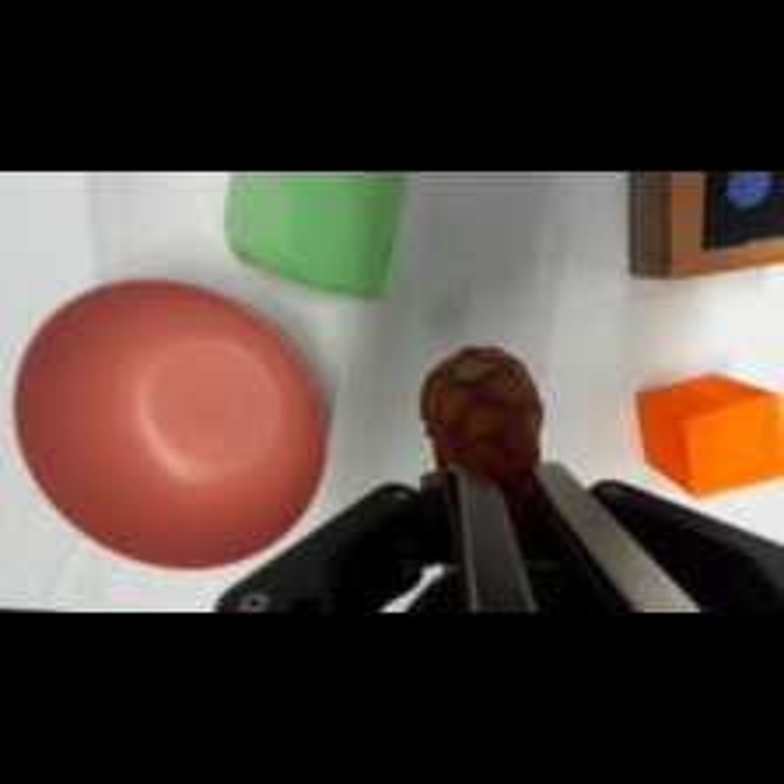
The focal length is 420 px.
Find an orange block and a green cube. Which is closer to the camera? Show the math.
Orange block: at (712, 432), depth ≈ 25.9 cm
Green cube: at (316, 229), depth ≈ 23.1 cm
Comparison: 23.1 < 25.9
Closer: green cube
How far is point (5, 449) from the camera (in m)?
0.306
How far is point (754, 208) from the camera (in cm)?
23.4
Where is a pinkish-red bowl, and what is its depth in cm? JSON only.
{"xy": [166, 421], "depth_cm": 30.0}
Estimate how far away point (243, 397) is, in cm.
29.8
